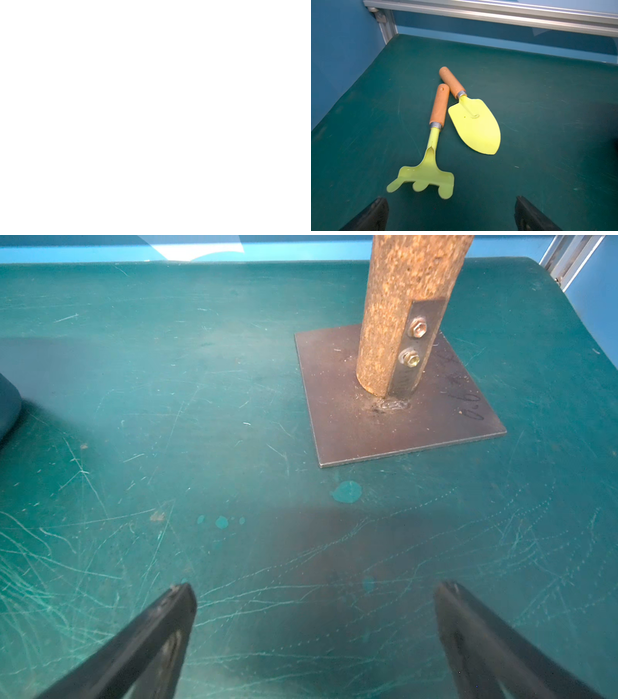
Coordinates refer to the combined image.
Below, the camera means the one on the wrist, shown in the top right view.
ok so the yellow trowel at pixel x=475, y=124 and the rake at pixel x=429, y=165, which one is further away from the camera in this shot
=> yellow trowel
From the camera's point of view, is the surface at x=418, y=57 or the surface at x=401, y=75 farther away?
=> surface at x=418, y=57
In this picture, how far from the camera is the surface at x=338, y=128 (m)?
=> 0.182
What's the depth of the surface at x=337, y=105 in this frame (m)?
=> 0.207
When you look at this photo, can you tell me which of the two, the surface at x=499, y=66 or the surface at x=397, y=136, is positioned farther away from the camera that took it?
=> surface at x=499, y=66
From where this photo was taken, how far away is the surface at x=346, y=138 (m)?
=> 0.175
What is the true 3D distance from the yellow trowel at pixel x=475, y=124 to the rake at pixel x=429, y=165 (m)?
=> 0.089
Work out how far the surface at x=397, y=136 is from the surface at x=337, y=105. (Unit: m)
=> 0.133
